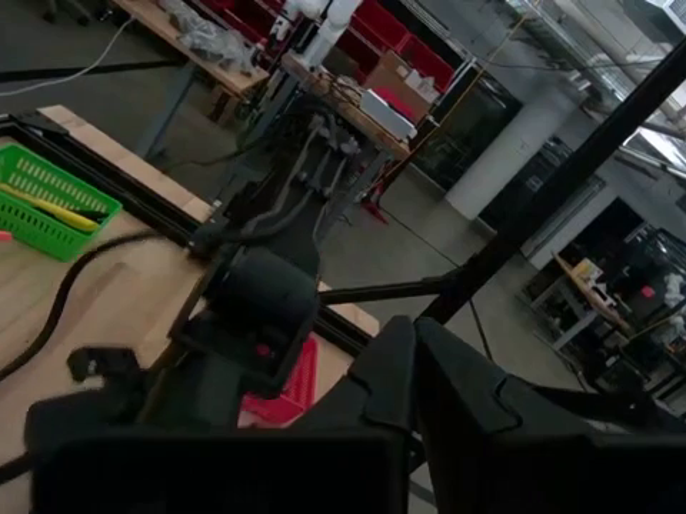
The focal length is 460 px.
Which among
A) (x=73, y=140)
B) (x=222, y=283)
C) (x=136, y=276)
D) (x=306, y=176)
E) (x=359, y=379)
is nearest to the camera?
(x=359, y=379)

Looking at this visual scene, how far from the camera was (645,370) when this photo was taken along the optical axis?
15.844 ft

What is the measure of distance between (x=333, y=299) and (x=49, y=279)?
417 millimetres

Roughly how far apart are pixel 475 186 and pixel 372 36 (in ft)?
7.905

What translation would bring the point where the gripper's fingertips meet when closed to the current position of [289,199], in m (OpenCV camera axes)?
(-0.059, -0.065, 0.255)

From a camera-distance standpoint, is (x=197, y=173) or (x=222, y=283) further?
(x=197, y=173)

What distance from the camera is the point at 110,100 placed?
2.973 metres

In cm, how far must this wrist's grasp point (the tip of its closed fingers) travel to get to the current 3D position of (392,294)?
70.1

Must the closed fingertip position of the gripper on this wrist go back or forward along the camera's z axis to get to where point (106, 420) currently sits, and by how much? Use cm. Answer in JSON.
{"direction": "forward", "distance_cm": 21.1}

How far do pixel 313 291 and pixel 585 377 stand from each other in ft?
18.219

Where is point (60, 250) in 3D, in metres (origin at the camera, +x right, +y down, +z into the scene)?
(-0.351, -0.008, 0.599)

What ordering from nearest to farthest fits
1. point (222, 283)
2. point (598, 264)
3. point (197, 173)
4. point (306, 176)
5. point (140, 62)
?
point (222, 283) < point (306, 176) < point (197, 173) < point (140, 62) < point (598, 264)

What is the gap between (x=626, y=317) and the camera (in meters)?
4.925

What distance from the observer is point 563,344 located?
200.29 inches

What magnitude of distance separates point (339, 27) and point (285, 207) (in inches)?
79.96

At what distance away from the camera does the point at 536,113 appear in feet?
16.856

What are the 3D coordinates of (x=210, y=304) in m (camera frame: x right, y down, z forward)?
(-0.084, 0.031, 0.303)

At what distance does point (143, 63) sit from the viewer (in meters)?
3.816

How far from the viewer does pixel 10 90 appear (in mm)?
2399

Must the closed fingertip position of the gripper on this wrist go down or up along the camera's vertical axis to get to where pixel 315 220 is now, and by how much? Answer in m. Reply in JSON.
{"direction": "up", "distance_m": 0.049}

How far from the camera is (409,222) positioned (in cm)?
486.5

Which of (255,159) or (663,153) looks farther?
(663,153)

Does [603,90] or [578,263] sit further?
[578,263]

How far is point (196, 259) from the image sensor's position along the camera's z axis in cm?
79.5

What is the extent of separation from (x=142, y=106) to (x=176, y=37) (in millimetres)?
1349

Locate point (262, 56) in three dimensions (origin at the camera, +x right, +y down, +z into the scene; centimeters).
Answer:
(-40.5, -101.5, 237.5)

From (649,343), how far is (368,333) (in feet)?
16.904
